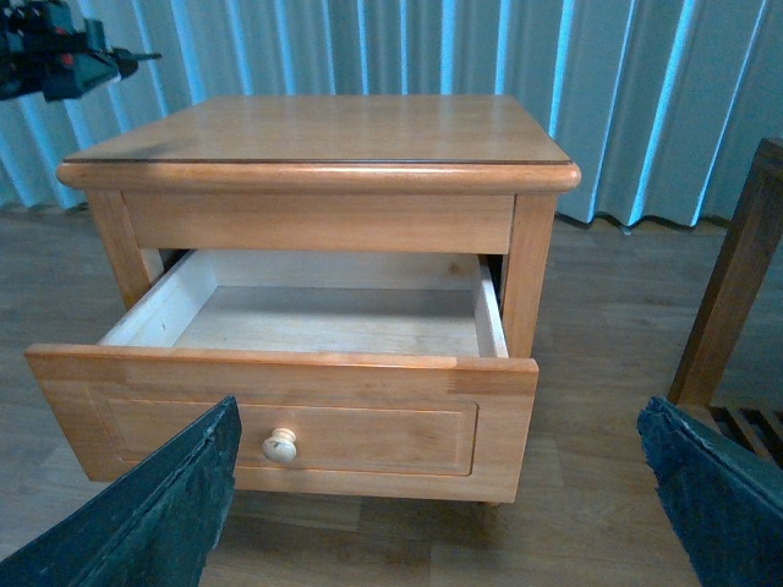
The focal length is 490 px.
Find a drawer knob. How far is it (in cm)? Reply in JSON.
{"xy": [278, 446], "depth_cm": 35.7}
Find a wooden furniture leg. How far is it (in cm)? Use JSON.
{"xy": [751, 241], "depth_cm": 61.4}
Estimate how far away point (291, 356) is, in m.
0.343
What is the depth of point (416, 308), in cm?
58.5
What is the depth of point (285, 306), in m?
0.595
